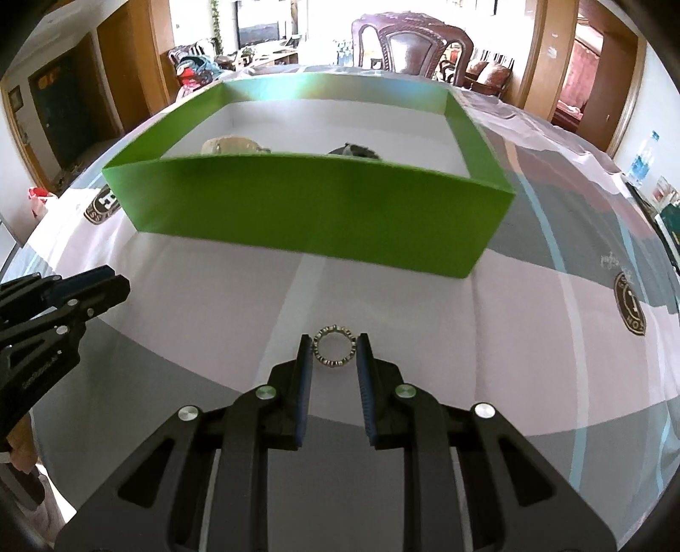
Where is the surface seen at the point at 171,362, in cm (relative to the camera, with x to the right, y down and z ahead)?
(-9.8, 5.1, 12.7)

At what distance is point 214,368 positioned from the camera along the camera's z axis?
12.8cm

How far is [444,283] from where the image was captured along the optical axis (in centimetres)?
16.0

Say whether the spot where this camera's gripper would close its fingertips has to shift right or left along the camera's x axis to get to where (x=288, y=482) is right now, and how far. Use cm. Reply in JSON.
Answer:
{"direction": "left", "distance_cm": 2.4}

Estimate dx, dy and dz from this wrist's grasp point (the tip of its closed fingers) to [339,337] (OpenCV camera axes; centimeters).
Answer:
(0.1, -0.4, 0.8)

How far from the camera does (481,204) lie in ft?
0.359

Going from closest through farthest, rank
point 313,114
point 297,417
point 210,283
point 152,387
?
point 297,417 < point 152,387 < point 210,283 < point 313,114

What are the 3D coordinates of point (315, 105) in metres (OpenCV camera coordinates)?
(-0.024, -0.200, 0.261)

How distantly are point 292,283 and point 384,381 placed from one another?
92 millimetres

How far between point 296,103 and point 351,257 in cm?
22.4

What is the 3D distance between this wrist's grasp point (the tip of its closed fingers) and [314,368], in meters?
0.017

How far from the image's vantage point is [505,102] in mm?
1575

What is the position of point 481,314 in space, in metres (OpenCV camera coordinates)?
(0.092, 0.024, 0.147)

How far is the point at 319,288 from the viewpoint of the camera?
0.158 metres

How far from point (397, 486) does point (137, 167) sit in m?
0.238

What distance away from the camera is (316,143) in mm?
256

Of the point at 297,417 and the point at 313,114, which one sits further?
the point at 313,114

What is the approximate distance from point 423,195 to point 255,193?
0.286 ft

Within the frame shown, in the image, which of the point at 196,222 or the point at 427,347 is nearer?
the point at 427,347

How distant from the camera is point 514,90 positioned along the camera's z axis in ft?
4.535

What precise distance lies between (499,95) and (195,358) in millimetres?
2825

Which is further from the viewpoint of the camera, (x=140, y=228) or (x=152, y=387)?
(x=140, y=228)

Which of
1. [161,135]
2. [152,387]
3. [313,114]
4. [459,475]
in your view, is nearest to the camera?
[459,475]

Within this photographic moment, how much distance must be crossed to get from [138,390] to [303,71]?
2.362ft

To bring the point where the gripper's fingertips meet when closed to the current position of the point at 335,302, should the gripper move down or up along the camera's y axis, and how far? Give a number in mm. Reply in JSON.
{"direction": "up", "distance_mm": 21}

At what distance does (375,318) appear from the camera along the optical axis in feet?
0.481

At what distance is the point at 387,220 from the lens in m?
0.133
